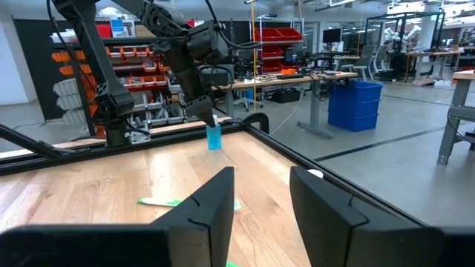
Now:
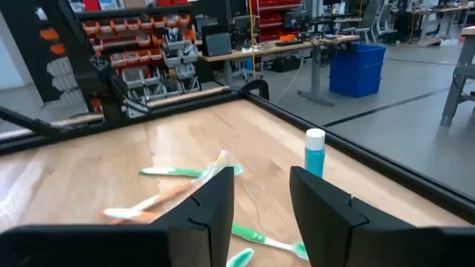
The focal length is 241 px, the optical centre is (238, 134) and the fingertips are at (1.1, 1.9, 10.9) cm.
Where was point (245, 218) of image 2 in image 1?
[241, 256]
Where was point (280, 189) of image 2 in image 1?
[278, 227]
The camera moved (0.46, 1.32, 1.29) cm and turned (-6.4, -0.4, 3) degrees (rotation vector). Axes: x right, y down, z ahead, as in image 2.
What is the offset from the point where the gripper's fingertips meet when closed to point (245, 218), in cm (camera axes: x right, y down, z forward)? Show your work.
In image 1: (241, 256)
Lens distortion: small
With the camera's turn undone = (241, 256) rotated by (6.4, 0.4, -3) degrees = (248, 224)
Parallax in y = 224 - 218 = 6 px, too small to triangulate
Depth by eye ≈ 30.2 cm
Right of the camera = (x - centre x) · depth / focal length = (245 - 238) · 30.2 / 241 = 0.9 cm
Down from the camera = (y - centre y) · depth / focal length = (218 - 134) · 30.2 / 241 = 10.5 cm
From the fingertips = (right, down, depth) - fingertips = (0.9, 10.5, 30.2) - (1.1, 1.9, 10.9) = (-0.2, 8.6, 19.3) cm
If I closed now, would that point be between the fingertips? no
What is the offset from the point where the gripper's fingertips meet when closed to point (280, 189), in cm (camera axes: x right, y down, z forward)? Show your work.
In image 1: (278, 227)
Lens distortion: small
With the camera's turn undone = (278, 227) rotated by (6.4, 0.4, -3) degrees = (282, 195)
Parallax in y = 195 - 189 = 6 px, too small to triangulate
Depth by eye ≈ 34.6 cm
Right of the camera = (x - centre x) · depth / focal length = (280 - 238) · 34.6 / 241 = 6.0 cm
Down from the camera = (y - centre y) · depth / focal length = (189 - 134) · 34.6 / 241 = 7.9 cm
From the fingertips = (right, down, depth) - fingertips = (6.0, 7.9, 34.6) - (1.1, 1.9, 10.9) = (4.9, 6.0, 23.7) cm
If I closed now, would that point be between the fingertips? no
